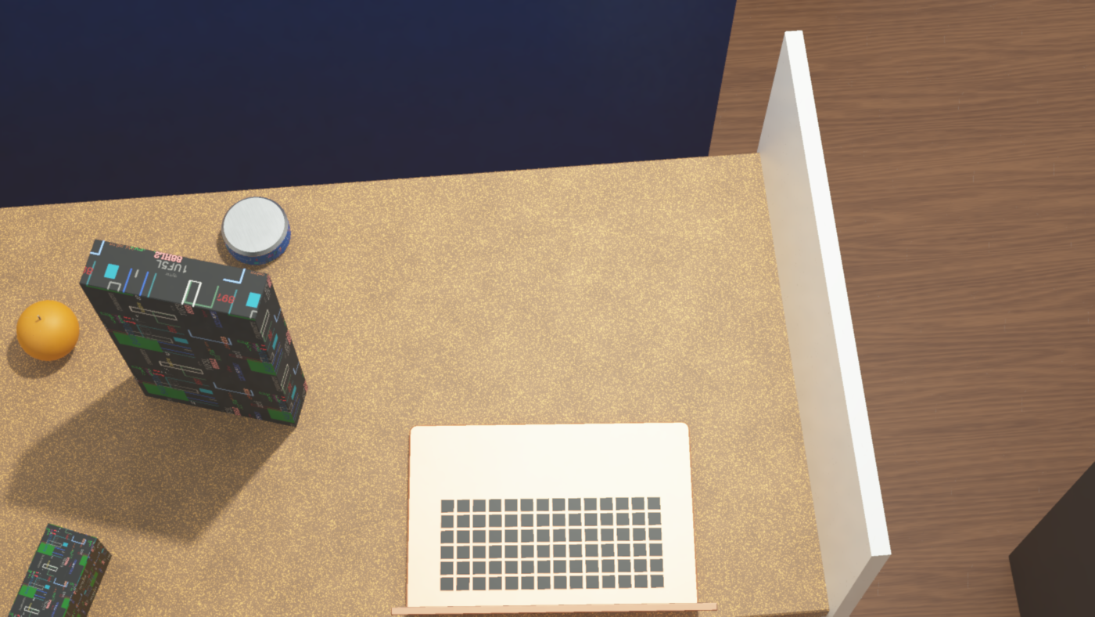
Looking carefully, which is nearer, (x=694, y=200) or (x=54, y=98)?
(x=694, y=200)

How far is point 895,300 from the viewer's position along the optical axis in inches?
120.09

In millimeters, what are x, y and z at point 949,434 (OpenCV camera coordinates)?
(693, 216, 2948)

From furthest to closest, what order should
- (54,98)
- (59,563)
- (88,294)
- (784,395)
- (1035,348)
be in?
1. (1035,348)
2. (54,98)
3. (784,395)
4. (59,563)
5. (88,294)

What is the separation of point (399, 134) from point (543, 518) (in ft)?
2.986

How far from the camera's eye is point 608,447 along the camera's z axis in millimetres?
2077

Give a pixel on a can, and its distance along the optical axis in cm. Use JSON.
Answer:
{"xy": [256, 230], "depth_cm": 216.9}

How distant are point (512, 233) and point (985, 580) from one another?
1.142m

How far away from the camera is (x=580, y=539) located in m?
2.029

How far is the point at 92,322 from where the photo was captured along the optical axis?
7.069 feet

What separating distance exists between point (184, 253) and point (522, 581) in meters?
0.614

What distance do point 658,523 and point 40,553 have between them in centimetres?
71.8

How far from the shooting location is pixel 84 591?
1972mm

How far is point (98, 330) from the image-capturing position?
2.151 m

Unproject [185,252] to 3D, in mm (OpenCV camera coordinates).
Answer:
(-464, -72, 2195)

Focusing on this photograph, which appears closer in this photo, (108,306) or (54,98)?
(108,306)

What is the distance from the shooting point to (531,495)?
2052 mm

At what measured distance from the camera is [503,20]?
2471mm
